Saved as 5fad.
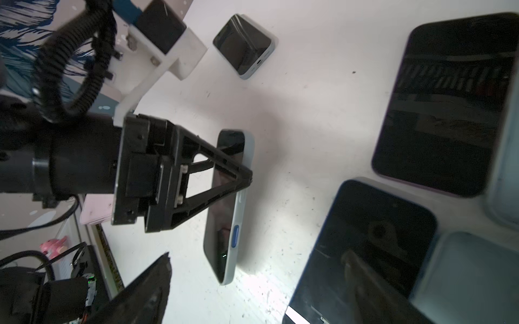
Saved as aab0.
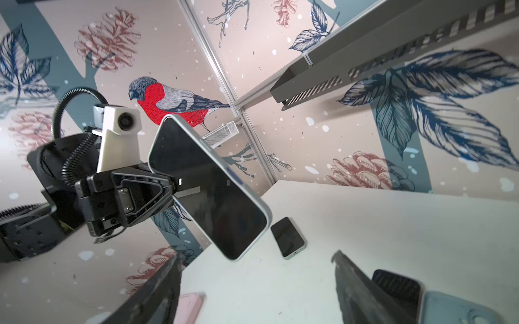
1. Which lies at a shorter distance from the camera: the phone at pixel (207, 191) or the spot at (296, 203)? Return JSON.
{"answer": "phone at pixel (207, 191)"}
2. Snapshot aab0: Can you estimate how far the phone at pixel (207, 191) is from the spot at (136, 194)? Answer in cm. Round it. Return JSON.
{"answer_cm": 10}
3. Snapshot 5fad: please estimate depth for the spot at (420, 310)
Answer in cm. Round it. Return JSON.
{"answer_cm": 13}
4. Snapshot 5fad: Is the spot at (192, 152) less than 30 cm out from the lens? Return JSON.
{"answer": true}
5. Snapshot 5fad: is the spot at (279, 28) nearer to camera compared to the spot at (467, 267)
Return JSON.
{"answer": false}
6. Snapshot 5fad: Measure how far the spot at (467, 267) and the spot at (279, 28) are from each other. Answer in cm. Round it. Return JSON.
{"answer_cm": 34}
